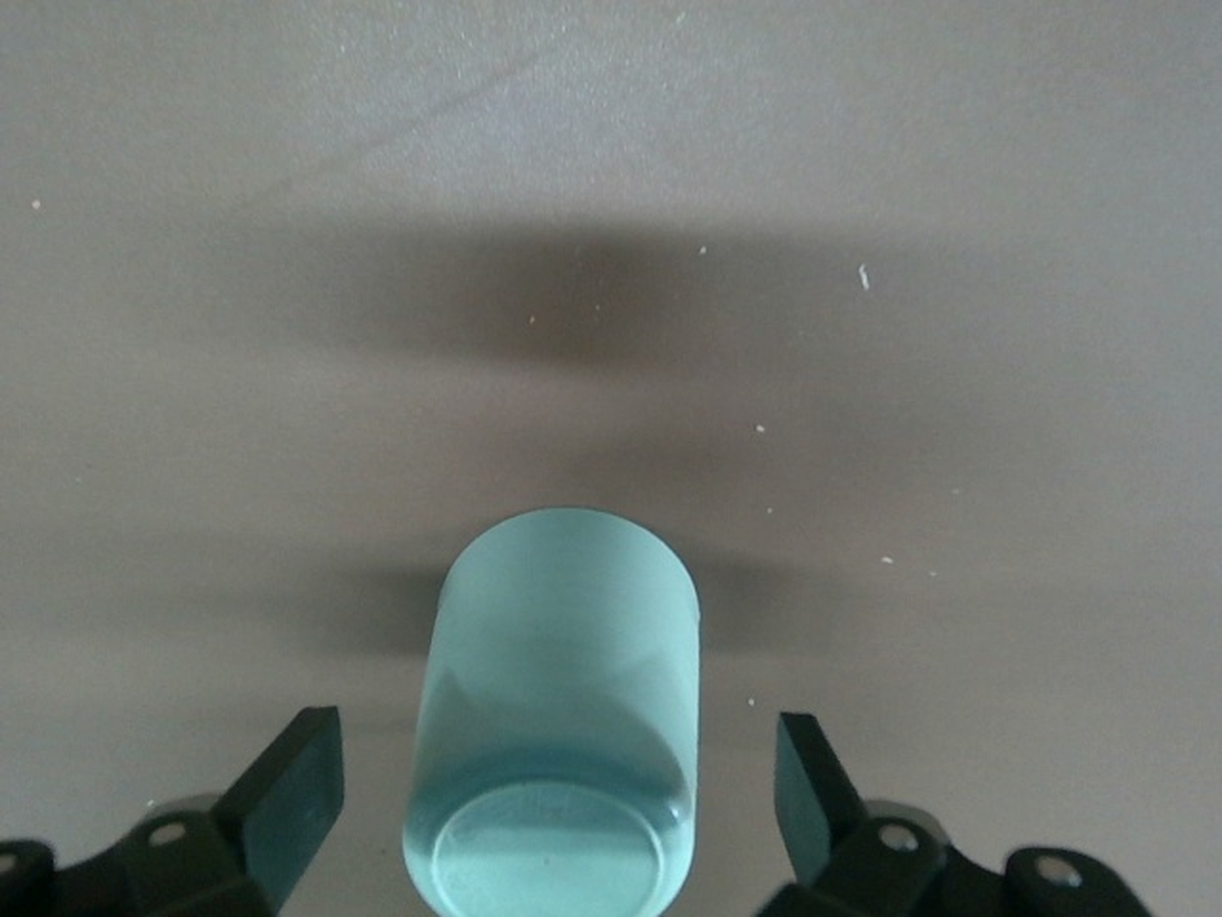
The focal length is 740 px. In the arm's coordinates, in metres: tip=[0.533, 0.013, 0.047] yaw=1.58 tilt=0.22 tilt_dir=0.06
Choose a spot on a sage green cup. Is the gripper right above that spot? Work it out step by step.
Sage green cup: pixel (560, 736)
Where the gripper would land: (567, 730)
Gap right in the image ≈ 0.001 m
Gap up in the image ≈ 0.021 m
Image right, in the arm's axes = (cos(yaw), sin(yaw)) = (cos(1.58), sin(1.58)) = (-0.009, 1.000)
Image up, in the arm's axes = (-sin(yaw), cos(yaw)) = (-1.000, -0.009)
Move = gap right × image right + gap up × image up = 0.001 × (-0.009, 1.000) + 0.021 × (-1.000, -0.009) = (-0.021, 0.001) m
Target = tip + move = (0.533, 0.013) + (-0.021, 0.001) = (0.512, 0.014) m
Length of the move = √((-0.021)² + 0.001²) = 0.021 m
Lined up (within 0.02 m)? 0.021 ≥ 0.02, so no
